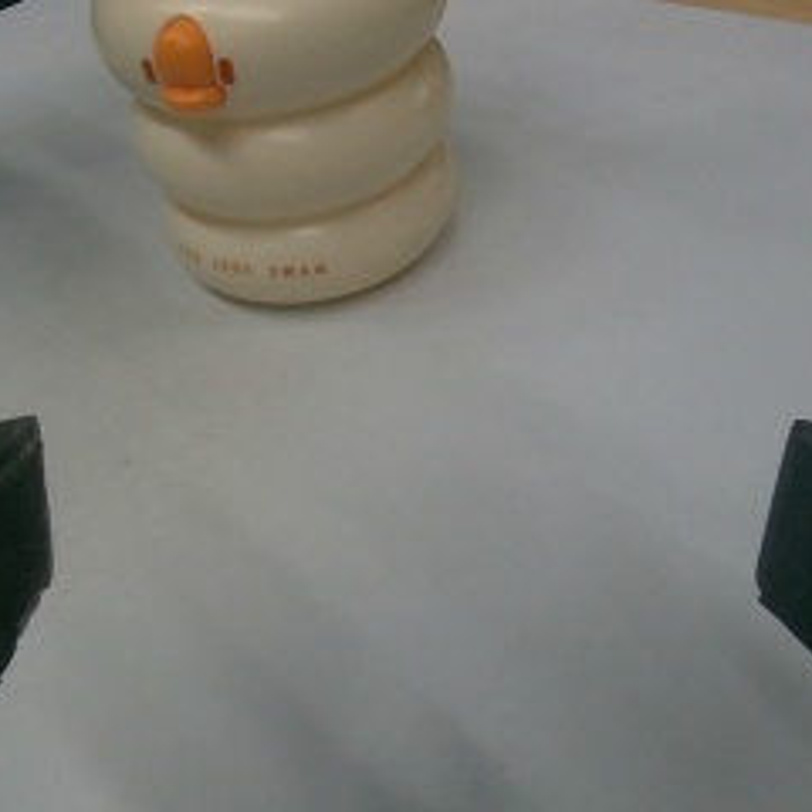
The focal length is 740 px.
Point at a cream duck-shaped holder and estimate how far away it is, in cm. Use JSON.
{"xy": [289, 93], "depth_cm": 18.4}
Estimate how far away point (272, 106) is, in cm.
18.7
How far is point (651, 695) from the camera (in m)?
0.147
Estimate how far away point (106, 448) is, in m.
0.216
